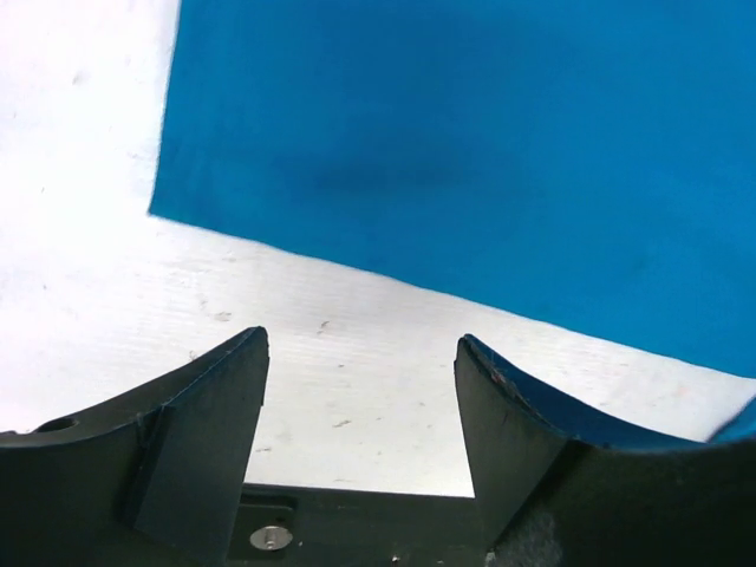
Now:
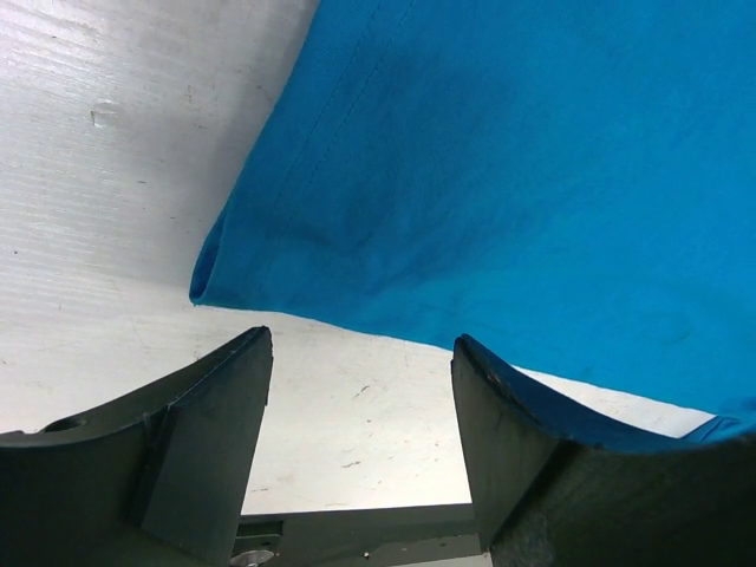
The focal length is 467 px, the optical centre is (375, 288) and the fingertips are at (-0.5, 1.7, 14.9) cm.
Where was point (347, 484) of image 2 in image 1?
[345, 451]
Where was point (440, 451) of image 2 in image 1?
[427, 413]
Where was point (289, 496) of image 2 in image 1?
[292, 459]
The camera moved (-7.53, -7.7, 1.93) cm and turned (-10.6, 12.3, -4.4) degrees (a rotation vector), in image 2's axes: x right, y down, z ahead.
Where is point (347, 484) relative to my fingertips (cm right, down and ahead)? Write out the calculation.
Same point in image 1: (345, 451)
Lens distortion: small
Without the rotation = (345, 451) rotated by (10.6, -12.3, 4.4) degrees = (236, 357)
Disparity in y = 357 - 484 = -127 px
Pixels from centre = 357 - 288 = 69 px
Depth = (focal length × move down - pixels from centre × move ahead) / disparity = (467 × (-7.7) - 69 × 1.93) / (-127) = (-3595.9 - 133.17) / (-127) = -3729.07 / (-127) = 29.4 cm
Right of the camera = (x - centre x) × depth / focal length = (347 - 375) × 29.4 / 467 = -1.8 cm
Down from the camera = (y - centre y) × depth / focal length = (484 - 288) × 29.4 / 467 = 12.3 cm
From the fingertips = (right, down, depth) - fingertips = (-1.8, 12.3, 29.4) - (-0.5, 1.7, 14.9) = (-1.3, 10.6, 14.5) cm
Would closing now pinch that exact spot? no
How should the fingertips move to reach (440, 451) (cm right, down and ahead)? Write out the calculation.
Same point in image 1: (427, 413)
Lens distortion: small
Without the rotation = (427, 413) rotated by (10.6, -12.3, 4.4) degrees = (320, 323)
Disparity in y = 323 - 451 = -128 px
Pixels from centre = 323 - 288 = 35 px
Depth = (focal length × move down - pixels from centre × move ahead) / disparity = (467 × (-7.7) - 35 × 1.93) / (-128) = (-3595.9 - 67.55) / (-128) = -3663.45 / (-128) = 28.6 cm
Right of the camera = (x - centre x) × depth / focal length = (440 - 375) × 28.6 / 467 = 4.0 cm
Down from the camera = (y - centre y) × depth / focal length = (451 - 288) × 28.6 / 467 = 10.0 cm
From the fingertips = (right, down, depth) - fingertips = (4.0, 10.0, 28.6) - (-0.5, 1.7, 14.9) = (4.5, 8.3, 13.7) cm
Would closing now pinch that exact spot? no
